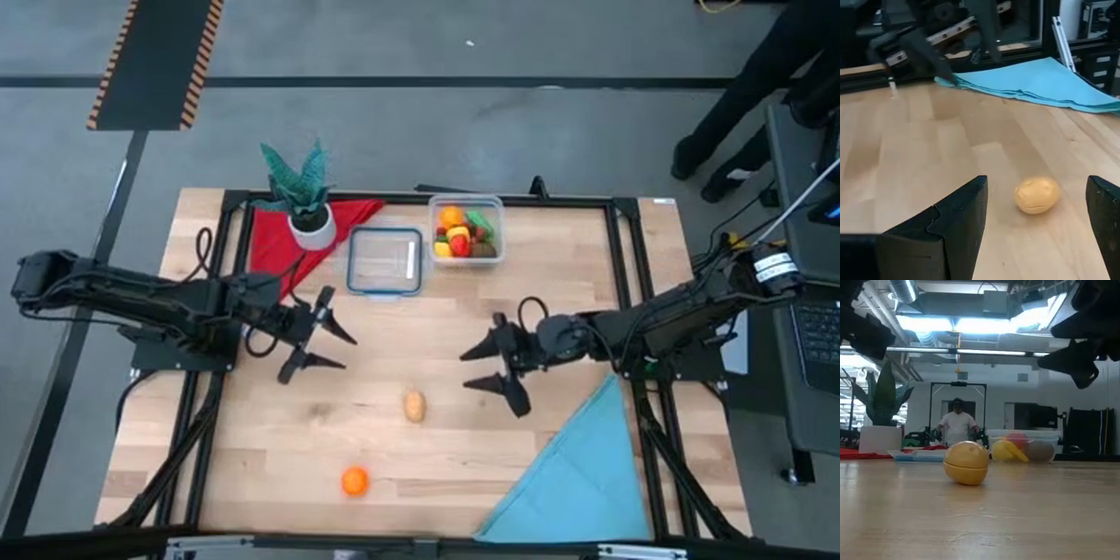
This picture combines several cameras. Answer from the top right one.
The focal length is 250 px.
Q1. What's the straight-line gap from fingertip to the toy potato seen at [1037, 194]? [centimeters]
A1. roughly 18.4 centimetres

